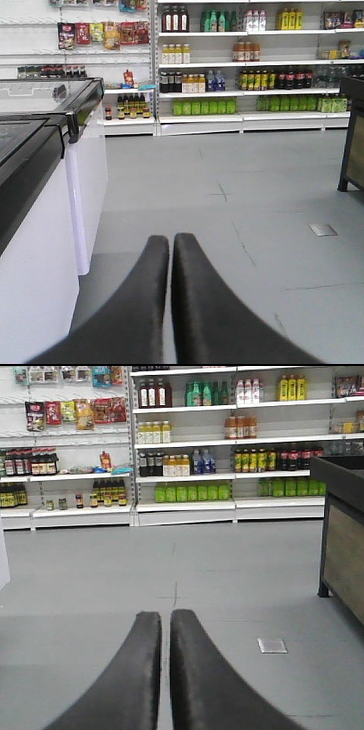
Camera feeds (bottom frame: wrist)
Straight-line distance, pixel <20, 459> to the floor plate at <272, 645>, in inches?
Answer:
113.4 inches
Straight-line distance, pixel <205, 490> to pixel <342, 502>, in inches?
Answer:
81.3 inches
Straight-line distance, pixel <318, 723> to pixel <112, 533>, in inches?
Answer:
99.6 inches
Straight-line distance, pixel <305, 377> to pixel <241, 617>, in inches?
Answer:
100.8 inches
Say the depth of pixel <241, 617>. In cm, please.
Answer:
222.0 centimeters
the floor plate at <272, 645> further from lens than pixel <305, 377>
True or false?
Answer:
False
